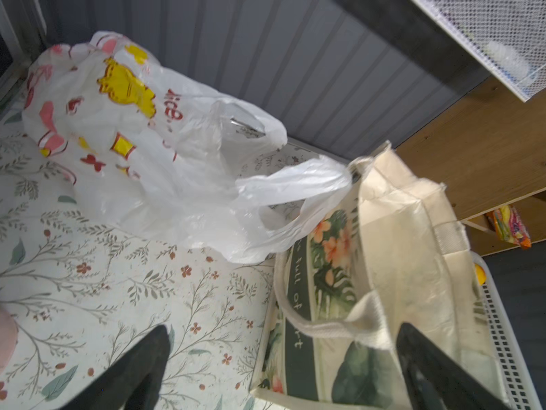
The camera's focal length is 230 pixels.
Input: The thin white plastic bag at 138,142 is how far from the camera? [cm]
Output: 22.8 cm
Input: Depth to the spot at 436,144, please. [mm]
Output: 564 mm
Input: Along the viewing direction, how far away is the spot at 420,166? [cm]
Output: 58.9 cm
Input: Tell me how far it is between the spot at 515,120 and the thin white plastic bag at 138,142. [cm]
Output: 64.5 cm
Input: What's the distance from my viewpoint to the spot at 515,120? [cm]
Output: 43.1 cm
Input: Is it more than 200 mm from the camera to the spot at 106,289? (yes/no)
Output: Yes
